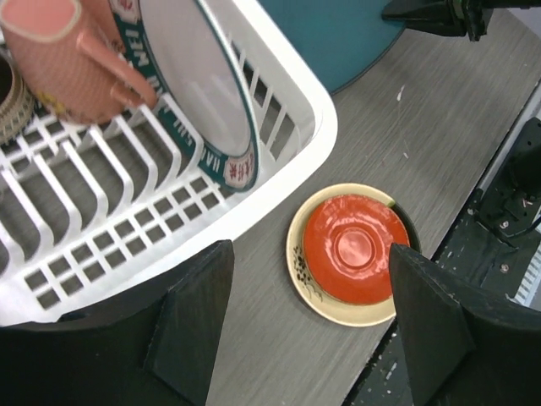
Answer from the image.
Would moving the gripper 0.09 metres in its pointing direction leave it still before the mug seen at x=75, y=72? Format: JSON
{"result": true}
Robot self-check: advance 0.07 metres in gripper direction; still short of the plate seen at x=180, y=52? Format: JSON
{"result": true}
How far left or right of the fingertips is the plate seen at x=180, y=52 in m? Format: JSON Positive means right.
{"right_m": -0.096}
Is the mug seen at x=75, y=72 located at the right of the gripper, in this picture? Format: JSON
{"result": false}
